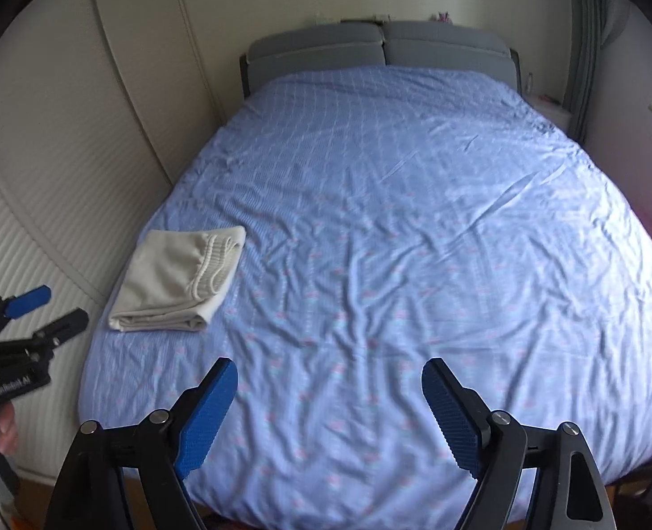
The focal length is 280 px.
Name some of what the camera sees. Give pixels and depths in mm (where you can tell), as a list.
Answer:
- grey headboard (381, 47)
- bed (370, 244): 541 mm
- pants (178, 285): 504 mm

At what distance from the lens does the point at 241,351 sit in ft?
1.50

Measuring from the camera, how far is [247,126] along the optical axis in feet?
3.75

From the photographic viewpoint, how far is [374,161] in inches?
28.91

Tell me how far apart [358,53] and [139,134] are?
1346mm

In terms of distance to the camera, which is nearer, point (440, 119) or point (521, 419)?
point (521, 419)

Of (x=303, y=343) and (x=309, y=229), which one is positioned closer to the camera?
(x=303, y=343)

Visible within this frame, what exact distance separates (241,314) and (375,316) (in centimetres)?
24.9

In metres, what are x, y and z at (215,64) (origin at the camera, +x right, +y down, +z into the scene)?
(-0.874, -1.602, 1.612)

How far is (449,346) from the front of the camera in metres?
0.38

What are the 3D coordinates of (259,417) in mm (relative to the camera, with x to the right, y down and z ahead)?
(-108, 242, 382)

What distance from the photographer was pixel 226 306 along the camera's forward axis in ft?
1.71

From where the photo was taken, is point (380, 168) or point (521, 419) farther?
point (380, 168)

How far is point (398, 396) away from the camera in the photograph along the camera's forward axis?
1.200 ft

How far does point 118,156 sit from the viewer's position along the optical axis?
1.00 metres

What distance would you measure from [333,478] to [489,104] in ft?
4.88

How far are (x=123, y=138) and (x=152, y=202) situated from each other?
1.390ft

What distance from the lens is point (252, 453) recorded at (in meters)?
0.34
